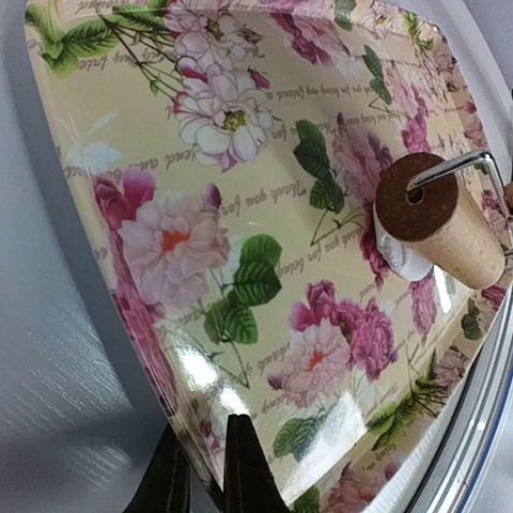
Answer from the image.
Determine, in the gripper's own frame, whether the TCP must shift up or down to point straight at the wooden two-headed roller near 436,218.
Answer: Up.
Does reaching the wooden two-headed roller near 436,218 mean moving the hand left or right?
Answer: Right.
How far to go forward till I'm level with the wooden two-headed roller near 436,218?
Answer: 3 cm.
